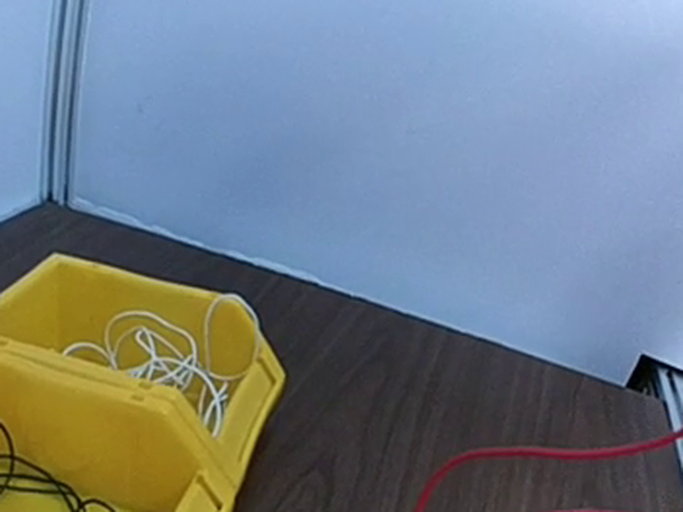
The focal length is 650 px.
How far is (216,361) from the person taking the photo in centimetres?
41.7

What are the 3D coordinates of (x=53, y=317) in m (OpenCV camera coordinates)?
(-0.198, 0.037, 0.419)

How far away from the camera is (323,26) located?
61.8cm

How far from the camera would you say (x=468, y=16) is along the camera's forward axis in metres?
0.578

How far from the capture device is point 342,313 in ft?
1.975

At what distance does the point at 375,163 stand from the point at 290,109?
103 millimetres

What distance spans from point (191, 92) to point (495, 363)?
41.8 cm

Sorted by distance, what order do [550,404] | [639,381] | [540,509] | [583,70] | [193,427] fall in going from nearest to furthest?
[193,427] → [540,509] → [550,404] → [583,70] → [639,381]

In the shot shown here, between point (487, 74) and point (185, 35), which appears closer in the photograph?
point (487, 74)

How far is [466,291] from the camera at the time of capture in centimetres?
66.2

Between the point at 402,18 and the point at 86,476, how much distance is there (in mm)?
480

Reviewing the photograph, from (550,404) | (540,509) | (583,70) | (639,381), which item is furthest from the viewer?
(639,381)

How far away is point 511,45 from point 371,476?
0.405m

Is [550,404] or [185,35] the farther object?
[185,35]

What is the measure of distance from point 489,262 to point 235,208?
0.275 metres

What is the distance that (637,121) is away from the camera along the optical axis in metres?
0.564

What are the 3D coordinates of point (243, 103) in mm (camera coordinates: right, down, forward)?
(-101, -159, 664)

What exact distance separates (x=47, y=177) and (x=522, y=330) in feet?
1.889

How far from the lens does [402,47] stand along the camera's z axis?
1.983ft

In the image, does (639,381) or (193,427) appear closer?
(193,427)

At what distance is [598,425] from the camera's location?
51.2 centimetres

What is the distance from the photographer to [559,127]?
0.586 meters

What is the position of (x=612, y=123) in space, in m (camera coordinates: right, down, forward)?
(0.251, -0.131, 0.571)
